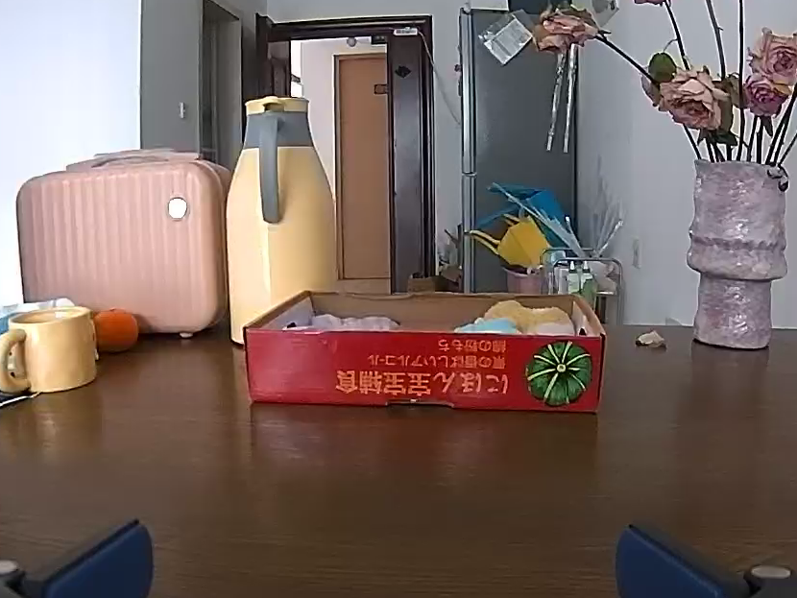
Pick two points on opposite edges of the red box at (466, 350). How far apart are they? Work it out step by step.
True span ≈ 32.3 cm
Endpoints: (244, 344), (602, 355)
Span in pixels = √((602 − 244)² + (355 − 344)²) = 358 px
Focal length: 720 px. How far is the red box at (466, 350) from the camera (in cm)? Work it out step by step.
Depth = focal length × true span ÷ span in pixels = 720 × 32.3 ÷ 358 = 65.0 cm
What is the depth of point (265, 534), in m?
0.421
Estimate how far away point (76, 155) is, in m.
3.008
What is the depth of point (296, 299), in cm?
80.7
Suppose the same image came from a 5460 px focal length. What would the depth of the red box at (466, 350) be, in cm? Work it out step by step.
Depth = focal length × true span ÷ span in pixels = 5460 × 32.3 ÷ 358 = 492.6 cm
